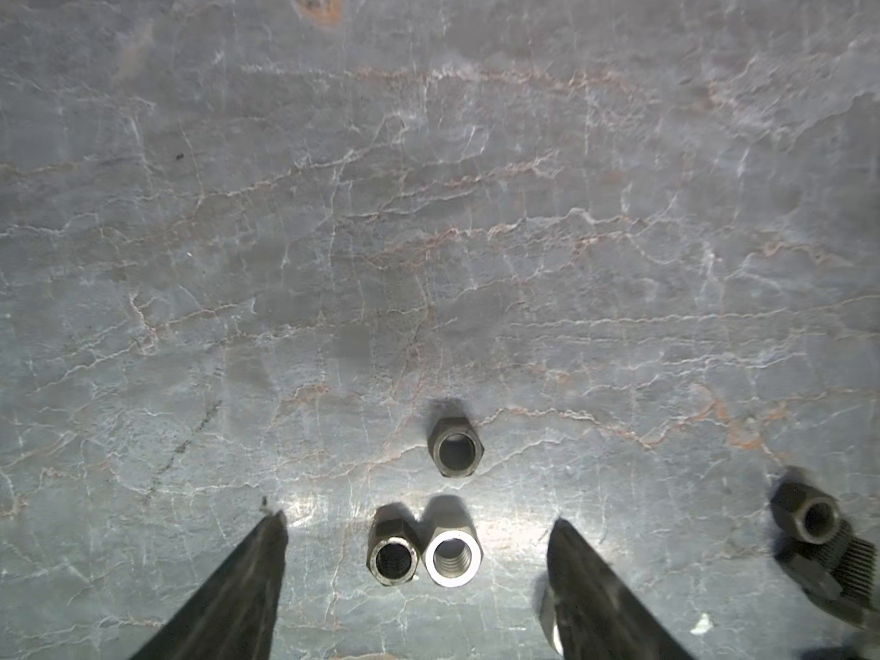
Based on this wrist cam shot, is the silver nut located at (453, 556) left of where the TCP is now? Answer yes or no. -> no
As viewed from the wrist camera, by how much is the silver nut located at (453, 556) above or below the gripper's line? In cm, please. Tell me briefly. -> A correction of 6.9 centimetres down.
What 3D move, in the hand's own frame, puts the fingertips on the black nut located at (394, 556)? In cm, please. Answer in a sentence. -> It's 0.8 centimetres to the left, 6.4 centimetres down and 3.6 centimetres forward.
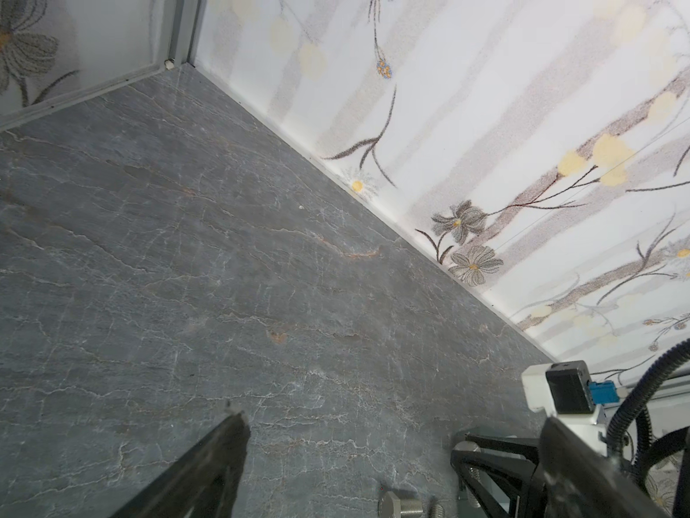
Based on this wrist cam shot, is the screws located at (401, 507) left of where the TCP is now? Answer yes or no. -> no
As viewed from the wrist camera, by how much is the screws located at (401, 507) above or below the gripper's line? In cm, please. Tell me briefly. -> A correction of 26.5 centimetres down.
